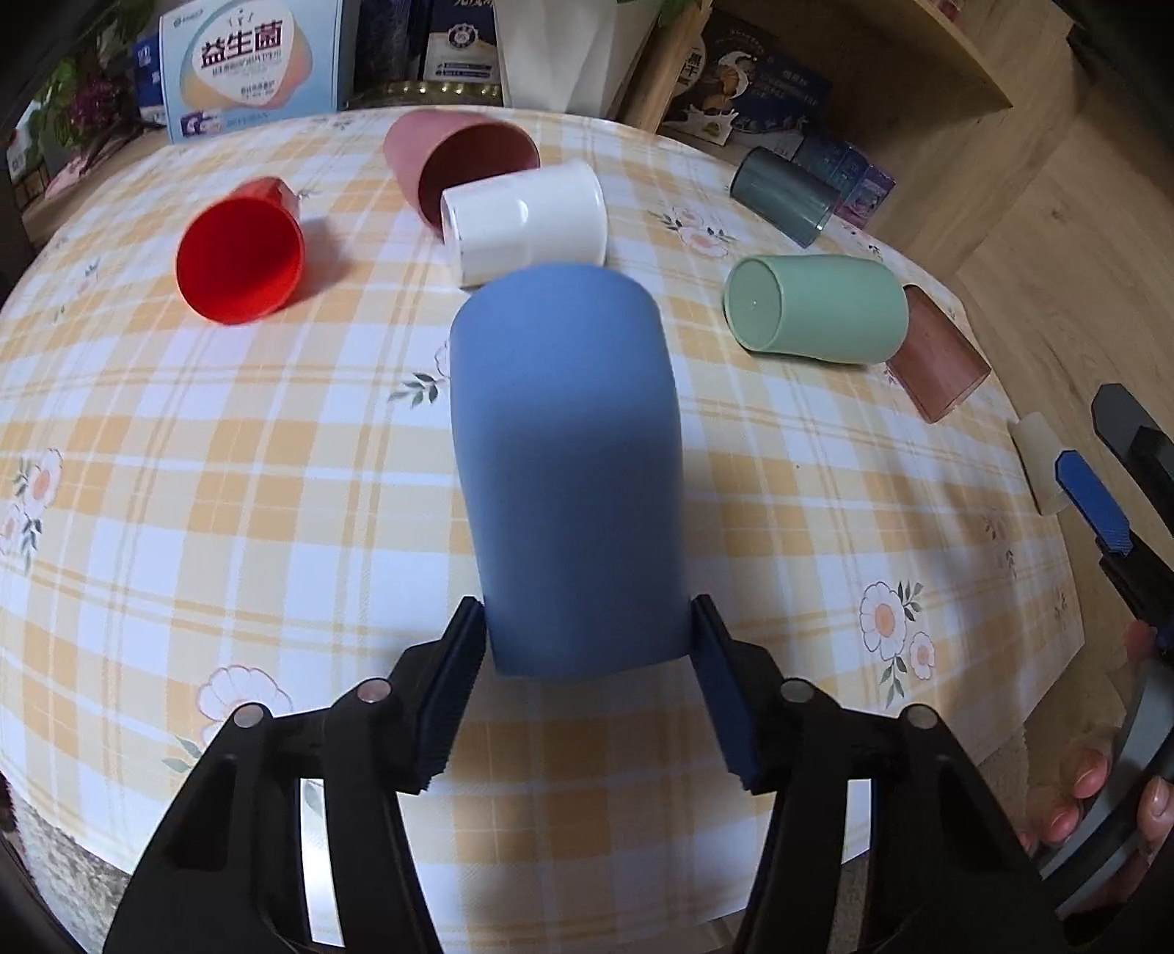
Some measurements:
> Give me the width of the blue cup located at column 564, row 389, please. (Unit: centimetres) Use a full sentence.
Width-wise, the blue cup located at column 564, row 389 comes in at 5.5 cm.
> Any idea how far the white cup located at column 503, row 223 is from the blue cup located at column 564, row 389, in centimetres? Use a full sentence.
The 3D distance between the white cup located at column 503, row 223 and the blue cup located at column 564, row 389 comes to 12.1 cm.
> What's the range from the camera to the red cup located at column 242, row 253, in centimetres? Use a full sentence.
Along the camera's viewing axis, the red cup located at column 242, row 253 is 15.9 cm out.
